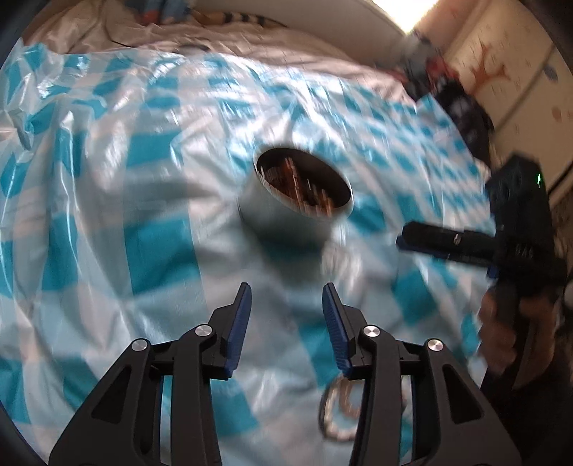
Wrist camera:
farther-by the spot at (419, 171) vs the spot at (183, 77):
94 millimeters.
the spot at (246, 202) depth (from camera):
182 millimeters.
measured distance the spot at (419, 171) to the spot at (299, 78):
368 millimeters.
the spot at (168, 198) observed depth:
161 millimeters.
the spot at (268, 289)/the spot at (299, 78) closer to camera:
The spot at (268, 289).
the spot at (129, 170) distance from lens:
151 millimeters.
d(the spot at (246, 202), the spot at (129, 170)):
111 millimeters.
